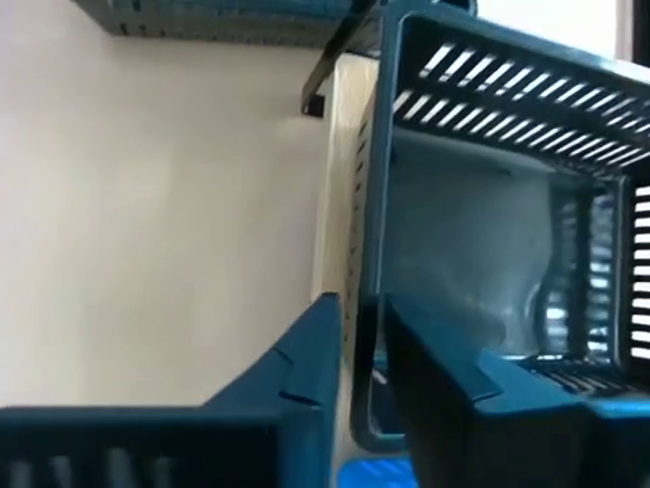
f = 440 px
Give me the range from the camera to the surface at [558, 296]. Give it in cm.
22.3cm
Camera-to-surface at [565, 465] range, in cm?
4.2cm
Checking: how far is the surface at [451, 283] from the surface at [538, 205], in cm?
6.5cm
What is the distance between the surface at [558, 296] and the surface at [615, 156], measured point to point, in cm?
7.4cm
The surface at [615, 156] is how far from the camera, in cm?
21.2cm
